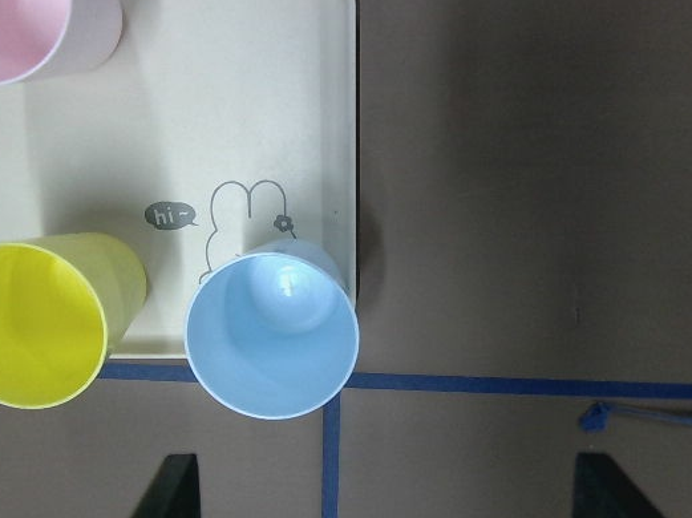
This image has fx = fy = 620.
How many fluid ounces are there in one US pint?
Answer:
16 fluid ounces
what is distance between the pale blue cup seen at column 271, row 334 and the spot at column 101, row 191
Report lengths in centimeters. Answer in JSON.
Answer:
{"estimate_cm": 12.2}
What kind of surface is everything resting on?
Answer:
A flat brownish-grey surface with blue tape
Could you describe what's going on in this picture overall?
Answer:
Seen from above, three plastic-looking cups in pink, yellow and blue are on or over a white tray with a simple line drawing and a speech bubble. The tray sits on a plain brownish-grey surface marked with strips of blue tape. Two dark gripper tips poke in at the bottom edge.
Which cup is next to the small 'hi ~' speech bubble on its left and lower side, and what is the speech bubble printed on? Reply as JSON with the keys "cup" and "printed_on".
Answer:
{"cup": "yellow cup", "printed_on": "white tray"}
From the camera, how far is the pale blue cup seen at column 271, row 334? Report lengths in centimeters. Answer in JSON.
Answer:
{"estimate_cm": 34.2}
